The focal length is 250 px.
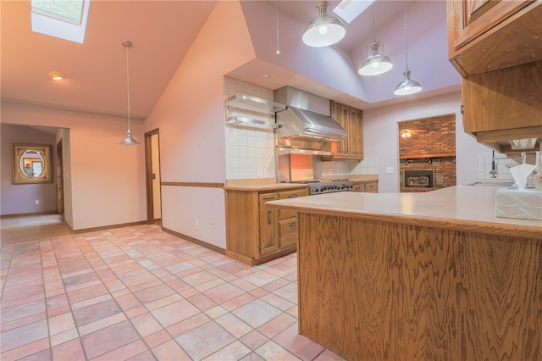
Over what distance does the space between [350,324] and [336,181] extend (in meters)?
2.91

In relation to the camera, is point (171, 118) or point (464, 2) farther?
point (171, 118)

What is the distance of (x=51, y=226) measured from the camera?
560cm

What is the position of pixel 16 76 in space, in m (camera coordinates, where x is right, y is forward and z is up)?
(-3.73, 3.64, 1.52)

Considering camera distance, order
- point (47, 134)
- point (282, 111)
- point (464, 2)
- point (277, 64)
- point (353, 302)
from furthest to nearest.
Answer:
point (47, 134) > point (282, 111) > point (277, 64) > point (353, 302) > point (464, 2)

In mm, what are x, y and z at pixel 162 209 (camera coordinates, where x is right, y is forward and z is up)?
(-2199, 5020, -590)

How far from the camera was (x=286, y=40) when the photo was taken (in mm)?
3244

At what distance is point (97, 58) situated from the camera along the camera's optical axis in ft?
11.9

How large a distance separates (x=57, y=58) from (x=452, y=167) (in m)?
9.56

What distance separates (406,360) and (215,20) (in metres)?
3.90

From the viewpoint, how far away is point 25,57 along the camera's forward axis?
3369mm

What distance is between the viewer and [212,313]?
1993 mm

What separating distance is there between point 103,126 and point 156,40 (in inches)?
101

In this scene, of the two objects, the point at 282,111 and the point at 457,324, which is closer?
the point at 457,324

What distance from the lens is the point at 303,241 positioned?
163 centimetres

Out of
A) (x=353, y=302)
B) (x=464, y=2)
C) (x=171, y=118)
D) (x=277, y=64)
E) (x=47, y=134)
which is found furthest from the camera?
(x=47, y=134)

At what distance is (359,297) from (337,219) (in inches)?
17.4

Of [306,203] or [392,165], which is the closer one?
[306,203]

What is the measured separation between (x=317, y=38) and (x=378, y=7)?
279cm

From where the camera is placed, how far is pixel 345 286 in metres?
1.43

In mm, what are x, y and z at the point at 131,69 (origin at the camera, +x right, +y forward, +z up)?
(-2224, 3965, 1778)

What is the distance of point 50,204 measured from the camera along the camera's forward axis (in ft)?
25.2

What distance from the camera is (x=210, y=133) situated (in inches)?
140
